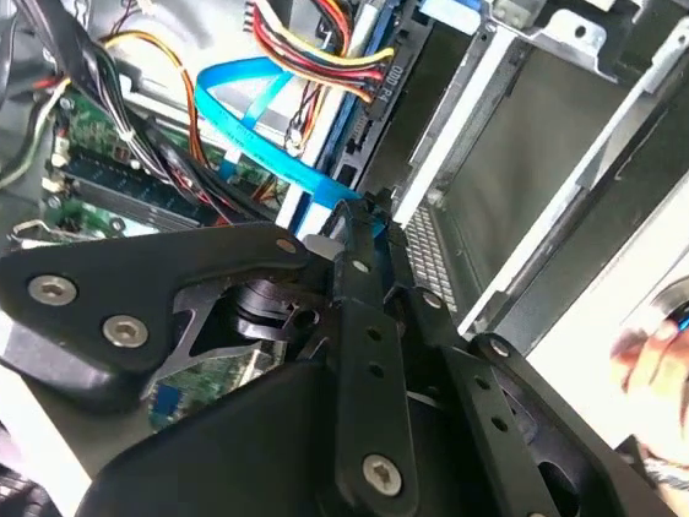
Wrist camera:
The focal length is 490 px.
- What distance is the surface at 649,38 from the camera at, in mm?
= 131
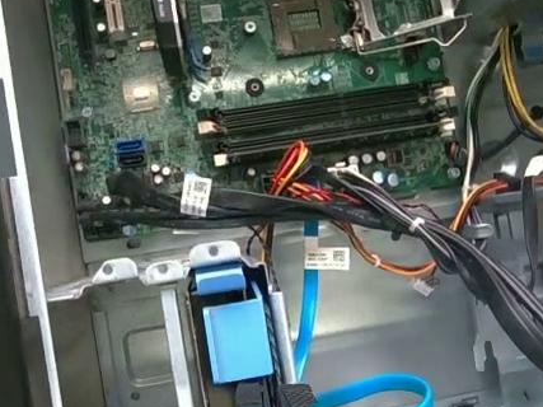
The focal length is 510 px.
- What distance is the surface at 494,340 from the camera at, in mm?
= 286
